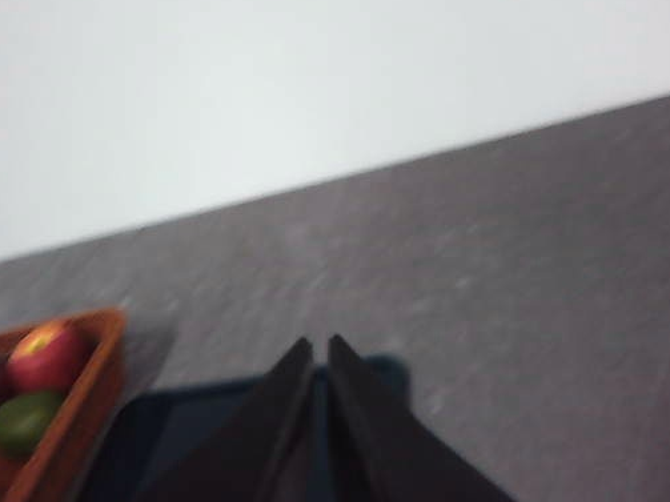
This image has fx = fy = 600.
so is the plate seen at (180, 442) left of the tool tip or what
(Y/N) Y.
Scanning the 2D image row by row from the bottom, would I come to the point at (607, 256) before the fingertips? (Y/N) N.
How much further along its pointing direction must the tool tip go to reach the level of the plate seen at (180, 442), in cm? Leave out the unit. 28.8
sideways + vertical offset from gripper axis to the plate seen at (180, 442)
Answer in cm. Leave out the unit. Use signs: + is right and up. (-11.2, -28.2)
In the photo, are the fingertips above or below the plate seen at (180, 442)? Above.
